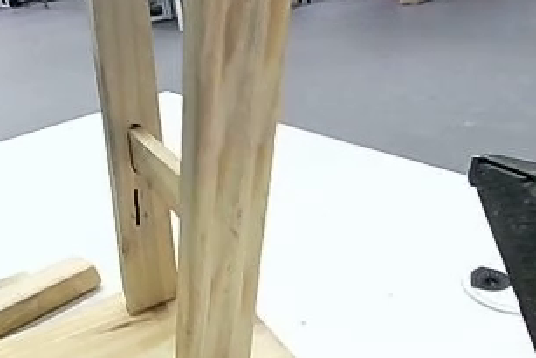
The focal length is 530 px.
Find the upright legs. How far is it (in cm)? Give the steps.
Pixel: (229, 180)
Edges: (179, 189), (268, 192)
Apparent size = √((268 - 179)² + (192 - 189)²) = 89 px
Physical size ≈ 3.9 cm
Depth = focal length · physical size / apparent size = 530 · 3.9 / 89 = 23.2 cm
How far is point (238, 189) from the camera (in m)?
0.220
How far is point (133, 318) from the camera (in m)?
0.352
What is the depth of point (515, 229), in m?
0.082
